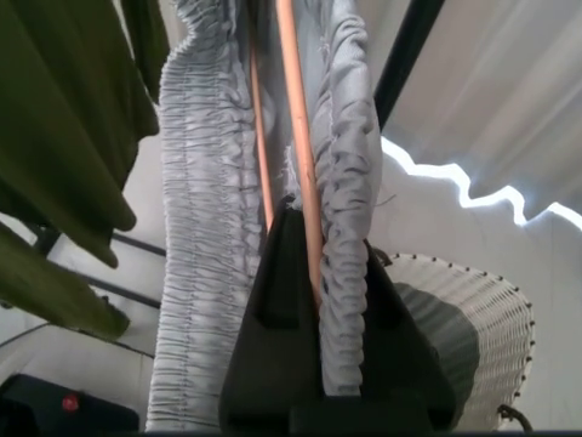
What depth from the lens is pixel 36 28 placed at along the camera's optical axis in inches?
16.32

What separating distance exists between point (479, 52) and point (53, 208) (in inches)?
38.46

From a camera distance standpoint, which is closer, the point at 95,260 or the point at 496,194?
the point at 95,260

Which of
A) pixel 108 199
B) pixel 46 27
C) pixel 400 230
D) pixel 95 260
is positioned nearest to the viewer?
pixel 46 27

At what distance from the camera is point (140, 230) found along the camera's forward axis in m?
1.138

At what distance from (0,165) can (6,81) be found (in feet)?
0.311

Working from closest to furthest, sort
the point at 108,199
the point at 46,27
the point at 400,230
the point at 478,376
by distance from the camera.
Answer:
the point at 46,27, the point at 108,199, the point at 478,376, the point at 400,230

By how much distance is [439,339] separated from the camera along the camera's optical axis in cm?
92.2

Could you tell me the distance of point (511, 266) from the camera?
1254 millimetres

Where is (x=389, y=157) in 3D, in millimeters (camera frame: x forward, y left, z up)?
(1361, -341, 212)

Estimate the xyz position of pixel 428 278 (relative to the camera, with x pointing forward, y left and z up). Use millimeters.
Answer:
(785, -274, -119)

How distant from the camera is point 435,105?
1132mm

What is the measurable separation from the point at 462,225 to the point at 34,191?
1.202m

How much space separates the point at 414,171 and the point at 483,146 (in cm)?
22.9

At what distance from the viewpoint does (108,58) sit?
0.532m

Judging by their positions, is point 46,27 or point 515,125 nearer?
point 46,27

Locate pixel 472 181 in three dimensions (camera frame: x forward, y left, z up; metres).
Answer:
(1.318, -0.606, 0.124)

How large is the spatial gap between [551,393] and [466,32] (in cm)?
98.5

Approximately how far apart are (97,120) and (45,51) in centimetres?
12.3

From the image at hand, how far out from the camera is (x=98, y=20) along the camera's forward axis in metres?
0.493

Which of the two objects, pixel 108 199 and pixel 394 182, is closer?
pixel 108 199

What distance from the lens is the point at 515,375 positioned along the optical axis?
64.9cm

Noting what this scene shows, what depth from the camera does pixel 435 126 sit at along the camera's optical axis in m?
1.204
